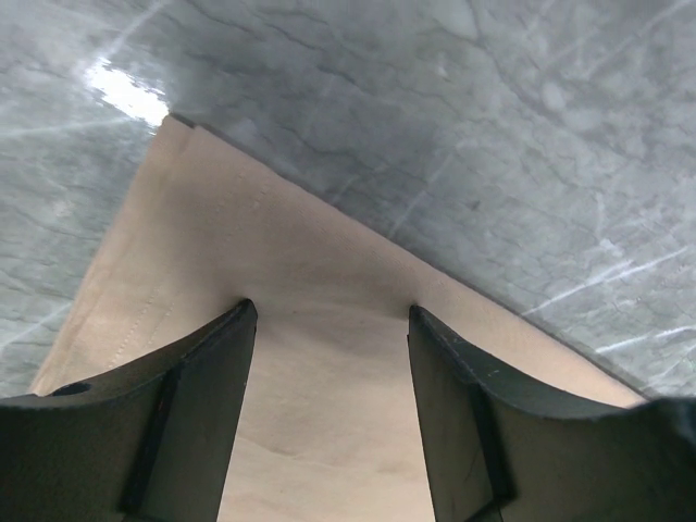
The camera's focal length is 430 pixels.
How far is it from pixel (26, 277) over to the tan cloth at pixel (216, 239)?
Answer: Close to 0.062 metres.
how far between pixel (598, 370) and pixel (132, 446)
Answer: Around 0.203 metres, point to point.
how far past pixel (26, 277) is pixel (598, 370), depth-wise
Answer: 0.065 metres farther.
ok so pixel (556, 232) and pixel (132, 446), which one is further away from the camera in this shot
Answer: Probably pixel (556, 232).
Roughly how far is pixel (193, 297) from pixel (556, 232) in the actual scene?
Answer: Somewhere around 0.130 metres.
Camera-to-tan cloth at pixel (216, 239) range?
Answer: Roughly 0.136 metres.
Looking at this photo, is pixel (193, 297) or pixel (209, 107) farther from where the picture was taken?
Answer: Pixel (193, 297) is farther.
